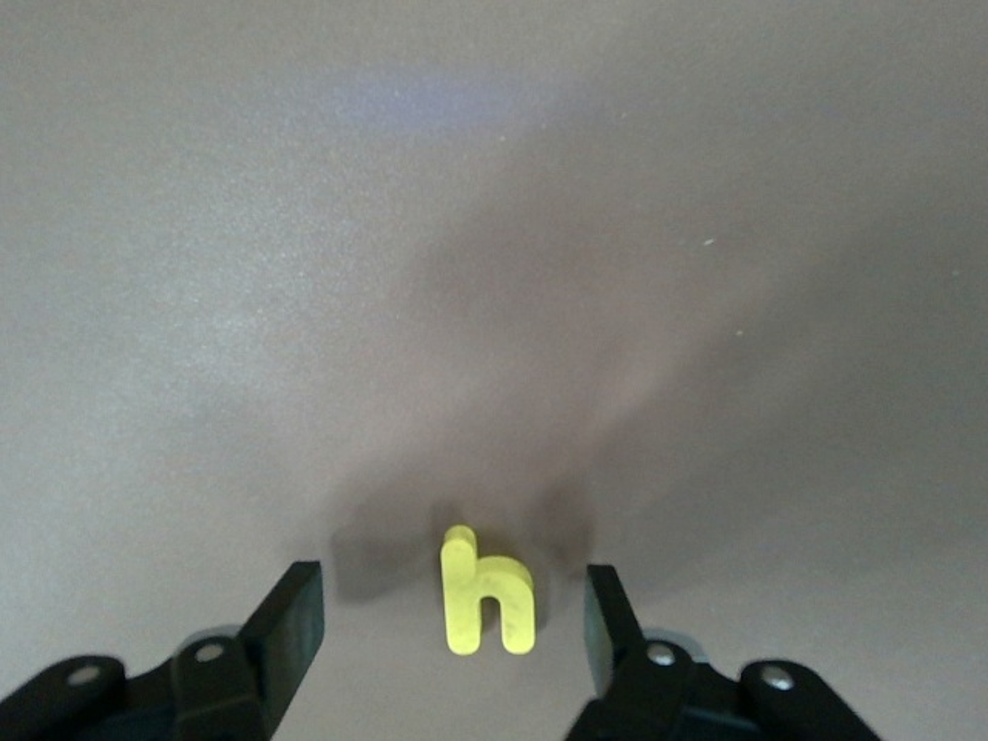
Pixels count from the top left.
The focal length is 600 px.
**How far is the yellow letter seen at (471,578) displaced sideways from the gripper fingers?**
0.004 meters to the right

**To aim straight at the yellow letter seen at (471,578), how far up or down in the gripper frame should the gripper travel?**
0.009 meters up

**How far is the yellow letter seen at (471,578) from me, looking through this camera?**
0.150 meters

